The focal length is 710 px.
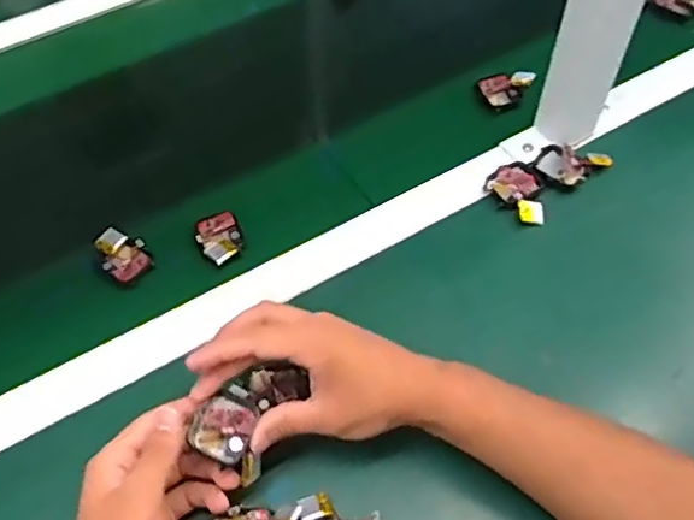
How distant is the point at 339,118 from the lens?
896mm

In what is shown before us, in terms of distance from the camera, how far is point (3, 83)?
0.749 metres

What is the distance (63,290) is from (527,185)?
0.394 m

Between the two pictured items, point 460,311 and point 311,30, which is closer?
point 460,311

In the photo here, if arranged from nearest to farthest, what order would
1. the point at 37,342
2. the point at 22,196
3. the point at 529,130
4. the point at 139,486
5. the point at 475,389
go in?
the point at 139,486 → the point at 475,389 → the point at 37,342 → the point at 529,130 → the point at 22,196

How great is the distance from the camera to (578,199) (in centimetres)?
60.2

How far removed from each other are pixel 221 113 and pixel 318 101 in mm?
122

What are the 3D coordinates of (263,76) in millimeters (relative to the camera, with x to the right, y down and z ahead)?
(-102, -224, 852)

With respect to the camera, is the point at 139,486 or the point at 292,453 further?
the point at 292,453

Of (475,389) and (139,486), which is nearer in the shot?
(139,486)

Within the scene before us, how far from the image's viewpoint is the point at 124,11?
775 millimetres

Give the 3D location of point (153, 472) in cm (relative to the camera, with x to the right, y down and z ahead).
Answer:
(-11.1, 12.2, 40.9)

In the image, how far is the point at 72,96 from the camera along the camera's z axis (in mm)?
793

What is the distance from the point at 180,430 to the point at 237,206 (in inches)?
9.24

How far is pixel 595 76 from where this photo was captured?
1.917 ft

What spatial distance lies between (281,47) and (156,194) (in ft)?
0.778

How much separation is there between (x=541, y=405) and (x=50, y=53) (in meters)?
0.635

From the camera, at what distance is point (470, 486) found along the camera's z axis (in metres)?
0.479

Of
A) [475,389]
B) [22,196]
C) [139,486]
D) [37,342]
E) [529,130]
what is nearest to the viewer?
[139,486]

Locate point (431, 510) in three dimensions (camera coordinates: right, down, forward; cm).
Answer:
(5.6, 16.5, 47.4)

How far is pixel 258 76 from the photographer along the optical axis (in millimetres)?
851

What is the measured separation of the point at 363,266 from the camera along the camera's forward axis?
0.605 m

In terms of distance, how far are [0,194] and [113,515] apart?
50.4 centimetres
